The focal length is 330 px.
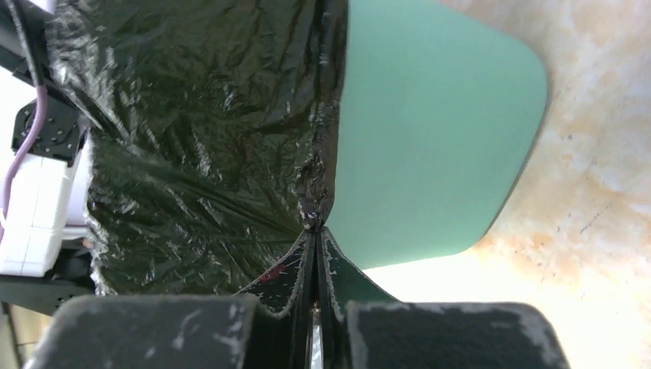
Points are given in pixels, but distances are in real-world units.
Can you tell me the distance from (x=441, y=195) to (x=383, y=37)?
109 millimetres

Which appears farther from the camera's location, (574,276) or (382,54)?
(574,276)

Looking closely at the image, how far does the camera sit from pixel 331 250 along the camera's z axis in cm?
10.9

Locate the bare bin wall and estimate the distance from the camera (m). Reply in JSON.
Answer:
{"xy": [437, 131], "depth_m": 0.182}

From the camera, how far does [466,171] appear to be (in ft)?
0.698

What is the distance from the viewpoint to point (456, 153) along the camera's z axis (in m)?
0.199

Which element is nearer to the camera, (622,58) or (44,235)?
(622,58)

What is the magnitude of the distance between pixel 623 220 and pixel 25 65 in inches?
20.85

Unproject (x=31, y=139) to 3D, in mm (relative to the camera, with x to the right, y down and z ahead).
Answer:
(-327, -52, 363)

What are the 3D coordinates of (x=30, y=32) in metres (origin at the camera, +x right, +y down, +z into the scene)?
(-0.298, -0.155, 0.331)

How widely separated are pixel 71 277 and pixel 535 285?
55.4cm

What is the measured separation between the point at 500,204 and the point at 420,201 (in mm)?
91

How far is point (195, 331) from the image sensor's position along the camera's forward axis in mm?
31

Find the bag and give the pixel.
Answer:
(199, 131)

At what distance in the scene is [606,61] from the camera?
0.650 feet

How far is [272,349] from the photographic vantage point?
4.5 cm

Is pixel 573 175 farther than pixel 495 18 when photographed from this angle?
No

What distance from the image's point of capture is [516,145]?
0.225 m

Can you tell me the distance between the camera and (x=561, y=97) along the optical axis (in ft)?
0.723
